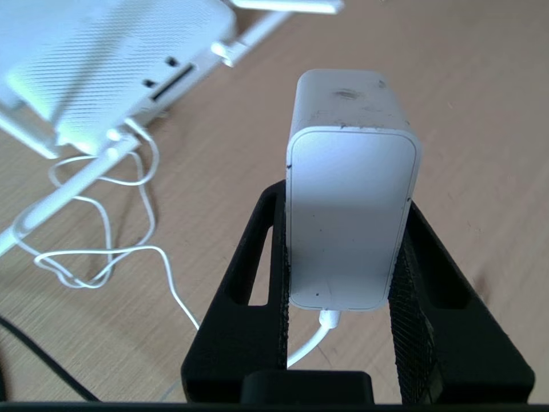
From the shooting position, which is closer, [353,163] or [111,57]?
[353,163]

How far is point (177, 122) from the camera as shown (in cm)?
37.3

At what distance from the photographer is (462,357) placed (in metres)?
0.067

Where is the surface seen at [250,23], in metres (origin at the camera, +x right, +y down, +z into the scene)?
(-0.025, -0.196, 0.401)

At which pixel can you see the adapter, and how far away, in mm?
(350, 188), 90 mm

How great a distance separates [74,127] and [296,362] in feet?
0.926

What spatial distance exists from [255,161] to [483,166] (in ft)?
0.737

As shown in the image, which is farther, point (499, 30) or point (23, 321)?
point (499, 30)

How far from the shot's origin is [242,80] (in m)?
0.381

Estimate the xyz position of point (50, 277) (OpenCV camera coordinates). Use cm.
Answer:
(-19.6, 6.3, 33.7)

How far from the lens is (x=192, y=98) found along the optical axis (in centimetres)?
37.9

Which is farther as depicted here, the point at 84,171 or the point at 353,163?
the point at 84,171

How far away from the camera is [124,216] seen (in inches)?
13.66

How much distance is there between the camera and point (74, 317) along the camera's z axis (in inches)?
12.93

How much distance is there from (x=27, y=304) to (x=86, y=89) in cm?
19.6

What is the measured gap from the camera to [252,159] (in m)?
0.356

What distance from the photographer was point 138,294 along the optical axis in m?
0.333

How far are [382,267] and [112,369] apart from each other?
0.298 m
